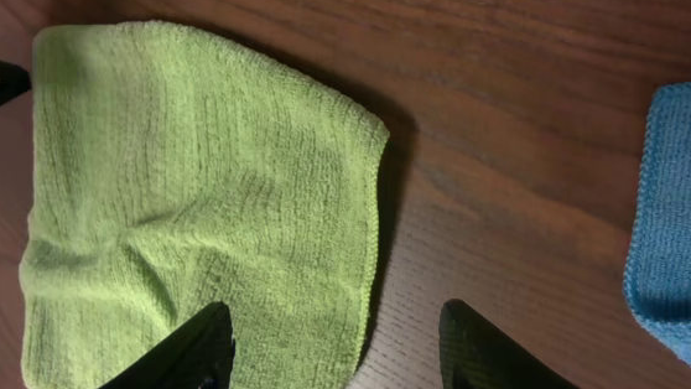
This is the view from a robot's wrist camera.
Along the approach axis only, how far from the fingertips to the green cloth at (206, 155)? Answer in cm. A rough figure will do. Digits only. 16
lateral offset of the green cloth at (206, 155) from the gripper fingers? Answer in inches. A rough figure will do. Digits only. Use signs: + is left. +3
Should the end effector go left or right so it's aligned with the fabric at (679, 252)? right
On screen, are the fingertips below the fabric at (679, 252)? yes
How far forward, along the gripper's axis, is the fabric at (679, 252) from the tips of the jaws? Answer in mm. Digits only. 53
